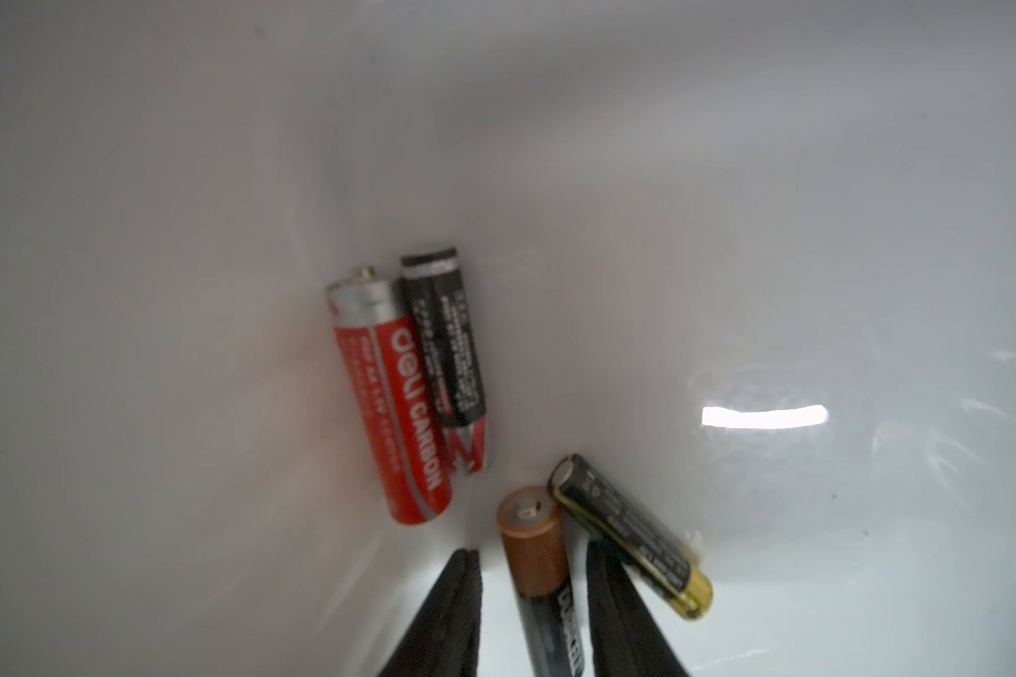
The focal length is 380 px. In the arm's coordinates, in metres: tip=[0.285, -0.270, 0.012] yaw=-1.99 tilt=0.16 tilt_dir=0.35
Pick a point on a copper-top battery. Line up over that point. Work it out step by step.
Copper-top battery: at (534, 545)
Spot straight below the gripper: (536, 568)
Offset right in the image ~ 0.001 m
Offset up in the image ~ 0.018 m
Image right, in the arm's axes = (cos(yaw), sin(yaw)) = (cos(-1.99), sin(-1.99)) = (-0.407, -0.913)
Image up, in the arm's axes = (-sin(yaw), cos(yaw)) = (0.913, -0.407)
Move = offset right * image right + offset up * image up = 0.001 * (-0.407, -0.913) + 0.018 * (0.913, -0.407) = (0.016, -0.008) m
Goal = tip + move = (0.285, -0.270) + (0.016, -0.008) = (0.301, -0.278) m
Distance to move = sqrt(0.016**2 + (-0.008)**2) = 0.018 m
Already lined up (within 0.02 m)? 0.018 < 0.02, so yes
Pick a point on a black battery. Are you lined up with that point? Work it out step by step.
Black battery: at (449, 351)
Spot straight below the gripper: (536, 568)
Offset right in the image ~ -0.015 m
Offset up in the image ~ 0.056 m
Image right, in the arm's axes = (cos(yaw), sin(yaw)) = (cos(-1.99), sin(-1.99)) = (-0.407, -0.913)
Image up, in the arm's axes = (-sin(yaw), cos(yaw)) = (0.913, -0.407)
Move = offset right * image right + offset up * image up = -0.015 * (-0.407, -0.913) + 0.056 * (0.913, -0.407) = (0.057, -0.009) m
Goal = tip + move = (0.285, -0.270) + (0.057, -0.009) = (0.342, -0.279) m
Distance to move = sqrt(0.057**2 + (-0.009)**2) = 0.058 m
Lined up (within 0.02 m)? 0.058 >= 0.02, so no
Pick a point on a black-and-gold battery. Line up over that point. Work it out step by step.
Black-and-gold battery: at (634, 539)
Spot straight below the gripper: (536, 568)
Offset right in the image ~ 0.021 m
Offset up in the image ~ 0.018 m
Image right, in the arm's axes = (cos(yaw), sin(yaw)) = (cos(-1.99), sin(-1.99)) = (-0.407, -0.913)
Image up, in the arm's axes = (-sin(yaw), cos(yaw)) = (0.913, -0.407)
Move = offset right * image right + offset up * image up = 0.021 * (-0.407, -0.913) + 0.018 * (0.913, -0.407) = (0.008, -0.026) m
Goal = tip + move = (0.285, -0.270) + (0.008, -0.026) = (0.293, -0.296) m
Distance to move = sqrt(0.008**2 + (-0.026)**2) = 0.027 m
Already lined up (within 0.02 m)? 0.027 >= 0.02, so no
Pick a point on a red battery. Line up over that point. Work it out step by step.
Red battery: at (390, 398)
Spot straight below the gripper: (536, 568)
Offset right in the image ~ -0.027 m
Offset up in the image ~ 0.048 m
Image right, in the arm's axes = (cos(yaw), sin(yaw)) = (cos(-1.99), sin(-1.99)) = (-0.407, -0.913)
Image up, in the arm's axes = (-sin(yaw), cos(yaw)) = (0.913, -0.407)
Move = offset right * image right + offset up * image up = -0.027 * (-0.407, -0.913) + 0.048 * (0.913, -0.407) = (0.055, 0.005) m
Goal = tip + move = (0.285, -0.270) + (0.055, 0.005) = (0.340, -0.265) m
Distance to move = sqrt(0.055**2 + 0.005**2) = 0.055 m
Already lined up (within 0.02 m)? 0.055 >= 0.02, so no
